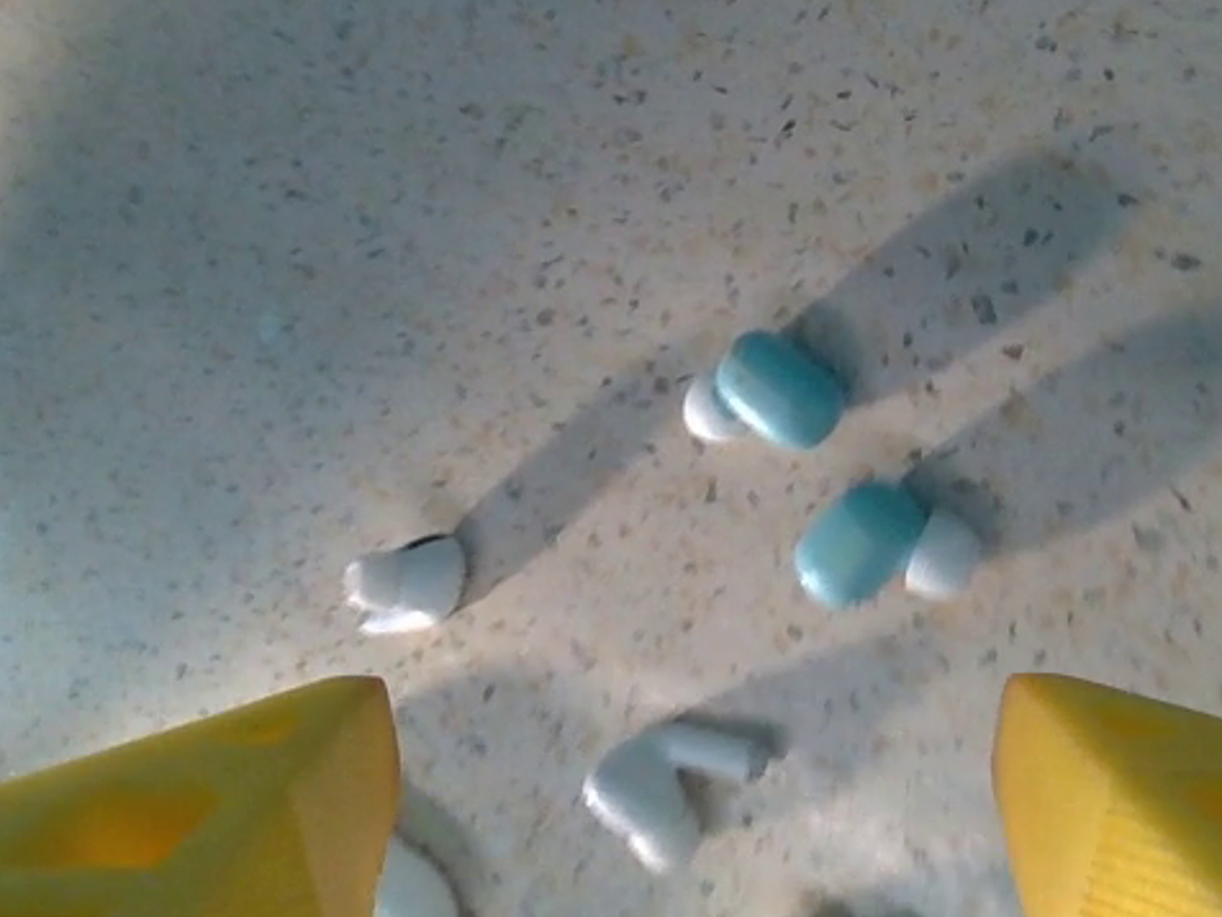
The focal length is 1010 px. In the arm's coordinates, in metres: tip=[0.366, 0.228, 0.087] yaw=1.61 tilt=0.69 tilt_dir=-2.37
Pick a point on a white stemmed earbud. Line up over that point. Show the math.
White stemmed earbud: pixel (632, 792)
Going straight down, the gripper lands at: (907, 597)
Gap right in the image ≈ -0.049 m
Gap up in the image ≈ -0.038 m
Image right, in the arm's axes = (cos(yaw), sin(yaw)) = (cos(1.61), sin(1.61)) = (-0.039, 0.999)
Image up, in the arm's axes = (-sin(yaw), cos(yaw)) = (-0.999, -0.039)
Move = gap right · image right + gap up · image up = -0.049 · (-0.039, 0.999) + (-0.038) · (-0.999, -0.039) = (0.040, -0.047) m
Target = tip + move = (0.366, 0.228) + (0.040, -0.047) = (0.406, 0.181) m
Length of the move = √(0.040² + (-0.047)²) = 0.062 m
Lined up already (within 0.02 m)? 0.062 ≥ 0.02, so no
